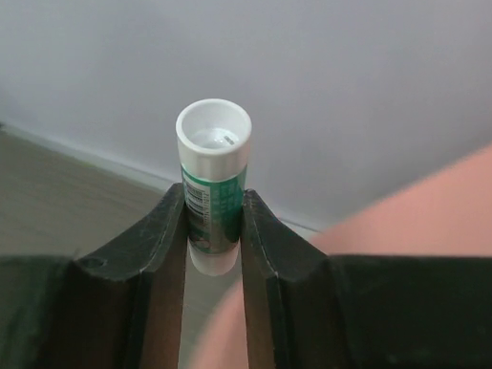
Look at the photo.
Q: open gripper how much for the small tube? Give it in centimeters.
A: 1.8 cm
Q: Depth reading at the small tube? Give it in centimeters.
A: 10.5 cm
